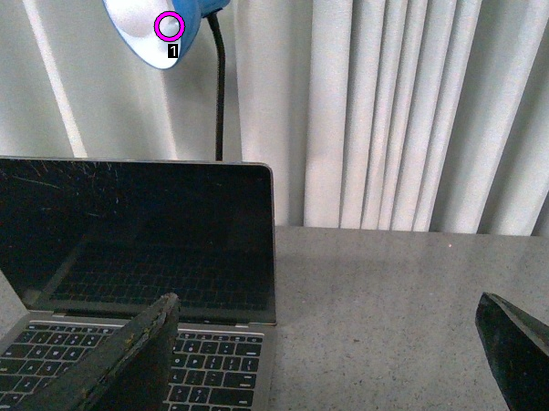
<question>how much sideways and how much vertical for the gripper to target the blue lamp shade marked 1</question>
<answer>left by 132 mm, up by 60 mm</answer>
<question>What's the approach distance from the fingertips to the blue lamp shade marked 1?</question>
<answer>333 mm</answer>
